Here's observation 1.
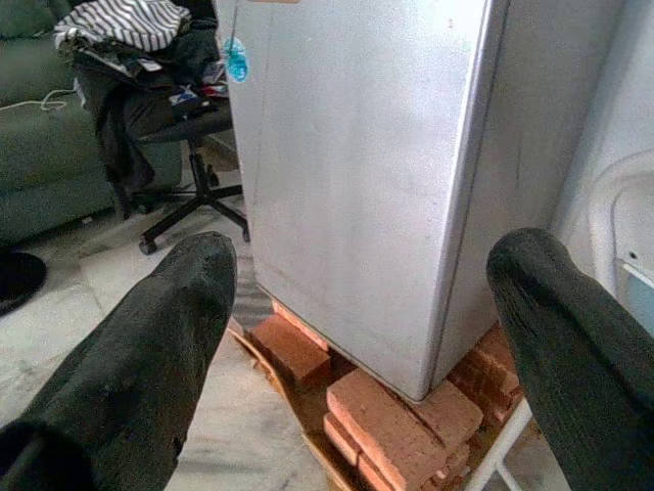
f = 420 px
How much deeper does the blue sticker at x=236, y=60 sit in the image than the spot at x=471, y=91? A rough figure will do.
247 mm
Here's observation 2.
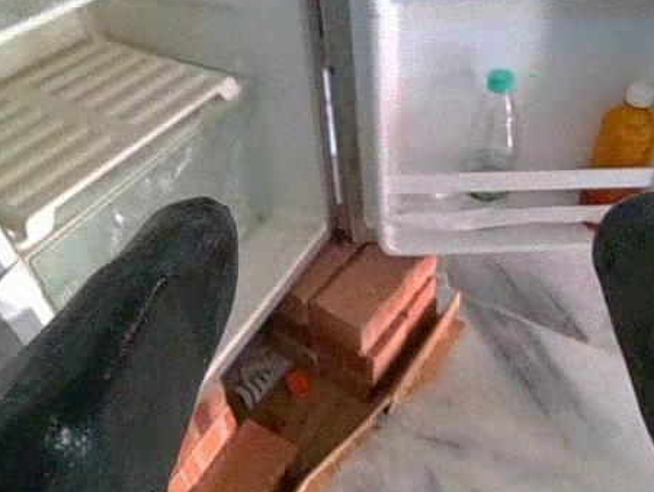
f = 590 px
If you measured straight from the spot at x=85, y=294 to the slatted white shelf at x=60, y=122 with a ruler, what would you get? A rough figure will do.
615 mm
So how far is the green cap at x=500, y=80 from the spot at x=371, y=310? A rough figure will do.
350 mm
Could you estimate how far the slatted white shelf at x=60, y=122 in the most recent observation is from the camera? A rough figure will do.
625 mm
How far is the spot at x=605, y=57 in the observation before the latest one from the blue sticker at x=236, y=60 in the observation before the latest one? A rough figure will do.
549 mm
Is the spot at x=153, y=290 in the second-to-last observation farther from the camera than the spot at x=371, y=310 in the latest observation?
no
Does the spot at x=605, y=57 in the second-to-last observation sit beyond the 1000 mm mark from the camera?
no
